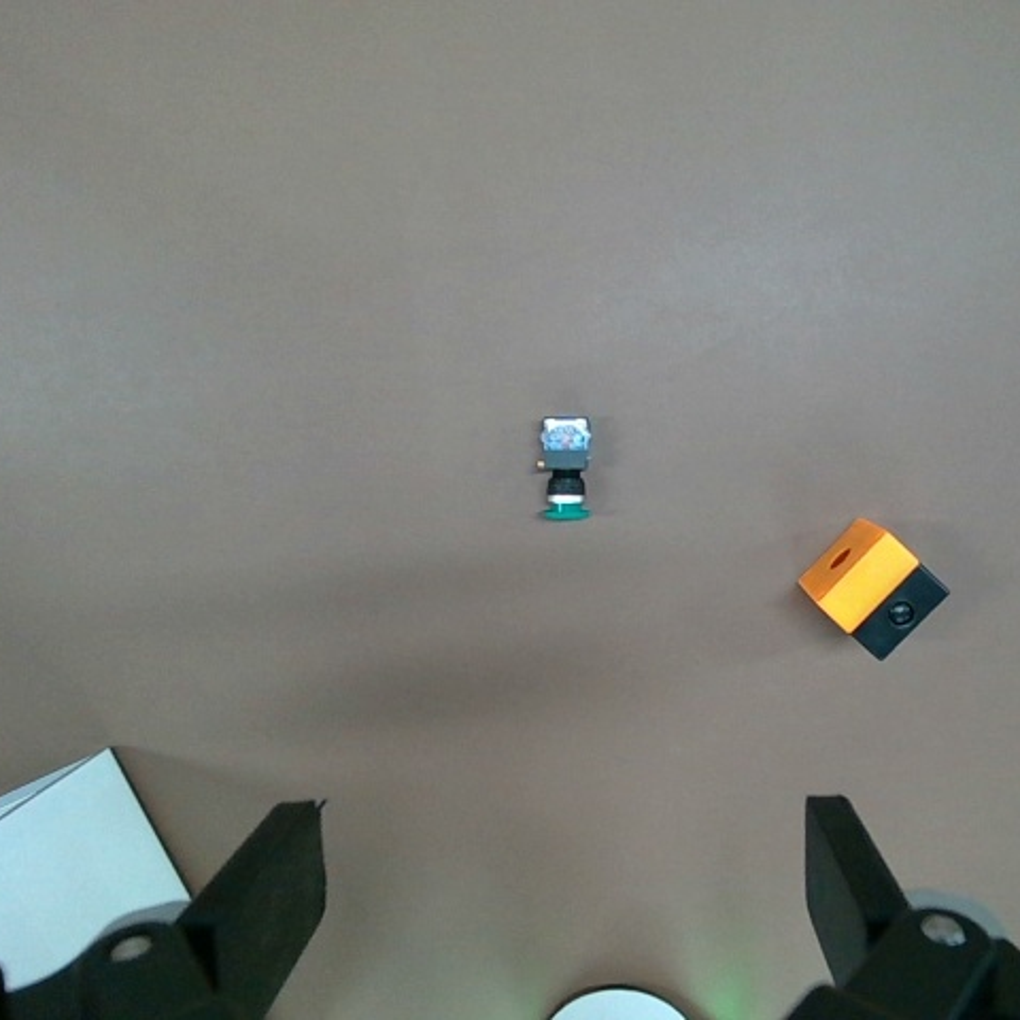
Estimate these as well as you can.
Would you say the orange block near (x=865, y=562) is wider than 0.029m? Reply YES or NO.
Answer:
YES
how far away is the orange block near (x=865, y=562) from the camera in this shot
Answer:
0.579m
